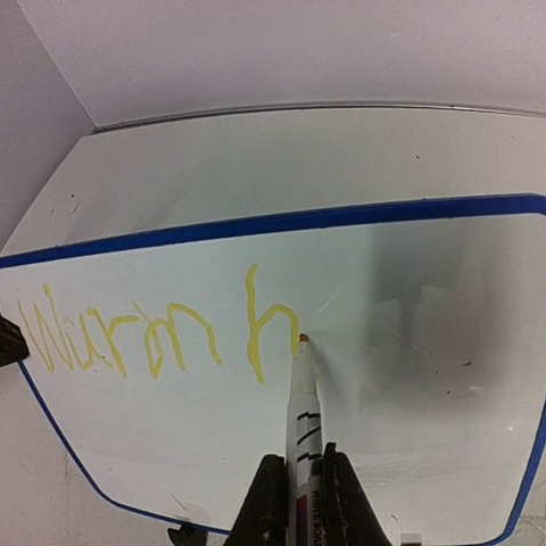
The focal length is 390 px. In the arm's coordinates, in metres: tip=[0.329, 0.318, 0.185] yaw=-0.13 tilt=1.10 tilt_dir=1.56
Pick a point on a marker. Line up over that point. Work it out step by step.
Marker: at (304, 440)
Where the gripper would land: (370, 496)
Gap right in the image ≈ -0.001 m
Gap up in the image ≈ 0.007 m
Image right, in the arm's axes = (cos(yaw), sin(yaw)) = (cos(-0.13), sin(-0.13)) = (0.992, -0.130)
Image up, in the arm's axes = (-sin(yaw), cos(yaw)) = (0.130, 0.992)
Move = gap right * image right + gap up * image up = -0.001 * (0.992, -0.130) + 0.007 * (0.130, 0.992) = (0.000, 0.007) m
Target = tip + move = (0.329, 0.318) + (0.000, 0.007) = (0.329, 0.325) m
Length of the move = sqrt(0.000^2 + 0.007^2) = 0.007 m
Lined up before moving (within 0.02 m)? 0.007 < 0.02, so yes
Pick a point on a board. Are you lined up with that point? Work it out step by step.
Board: at (436, 306)
Where the gripper would land: (370, 496)
Gap right in the image ≈ 0.041 m
Gap up in the image ≈ 0.055 m
Image right, in the arm's axes = (cos(yaw), sin(yaw)) = (cos(-0.13), sin(-0.13)) = (0.992, -0.130)
Image up, in the arm's axes = (-sin(yaw), cos(yaw)) = (0.130, 0.992)
Move = gap right * image right + gap up * image up = 0.041 * (0.992, -0.130) + 0.055 * (0.130, 0.992) = (0.048, 0.049) m
Target = tip + move = (0.329, 0.318) + (0.048, 0.049) = (0.377, 0.367) m
Length of the move = sqrt(0.048^2 + 0.049^2) = 0.069 m
Lined up (within 0.02 m)? 0.069 >= 0.02, so no
